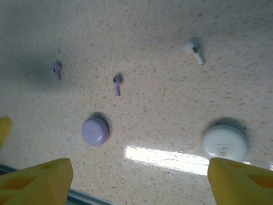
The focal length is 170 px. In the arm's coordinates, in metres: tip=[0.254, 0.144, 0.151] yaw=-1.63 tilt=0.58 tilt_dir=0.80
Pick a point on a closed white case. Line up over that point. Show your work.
Closed white case: at (225, 142)
Spot straight below the gripper: (187, 121)
Gap right in the image ≈ 0.045 m
Gap up in the image ≈ -0.017 m
Image right, in the arm's axes = (cos(yaw), sin(yaw)) = (cos(-1.63), sin(-1.63)) = (-0.059, -0.998)
Image up, in the arm's axes = (-sin(yaw), cos(yaw)) = (0.998, -0.059)
Move = gap right × image right + gap up × image up = 0.045 × (-0.059, -0.998) + (-0.017) × (0.998, -0.059) = (-0.020, -0.044) m
Goal = tip + move = (0.254, 0.144) + (-0.020, -0.044) = (0.234, 0.100) m
Distance to move = √((-0.020)² + (-0.044)²) = 0.048 m
Lined up to begin with (within 0.02 m)? 0.048 ≥ 0.02, so no
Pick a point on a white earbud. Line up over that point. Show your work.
White earbud: at (193, 50)
Spot straight below the gripper: (187, 121)
Gap right in the image ≈ 0.009 m
Gap up in the image ≈ 0.088 m
Image right, in the arm's axes = (cos(yaw), sin(yaw)) = (cos(-1.63), sin(-1.63)) = (-0.059, -0.998)
Image up, in the arm's axes = (-sin(yaw), cos(yaw)) = (0.998, -0.059)
Move = gap right × image right + gap up × image up = 0.009 × (-0.059, -0.998) + 0.088 × (0.998, -0.059) = (0.087, -0.014) m
Goal = tip + move = (0.254, 0.144) + (0.087, -0.014) = (0.341, 0.130) m
Distance to move = √(0.087² + (-0.014)²) = 0.088 m
Lined up to begin with (within 0.02 m)? 0.088 ≥ 0.02, so no
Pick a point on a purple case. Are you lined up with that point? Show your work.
Purple case: at (95, 131)
Spot straight below the gripper: (187, 121)
Gap right in the image ≈ -0.142 m
Gap up in the image ≈ -0.024 m
Image right, in the arm's axes = (cos(yaw), sin(yaw)) = (cos(-1.63), sin(-1.63)) = (-0.059, -0.998)
Image up, in the arm's axes = (-sin(yaw), cos(yaw)) = (0.998, -0.059)
Move = gap right × image right + gap up × image up = -0.142 × (-0.059, -0.998) + (-0.024) × (0.998, -0.059) = (-0.016, 0.143) m
Goal = tip + move = (0.254, 0.144) + (-0.016, 0.143) = (0.238, 0.287) m
Distance to move = √((-0.016)² + 0.143²) = 0.144 m
Lined up (within 0.02 m)? 0.144 ≥ 0.02, so no
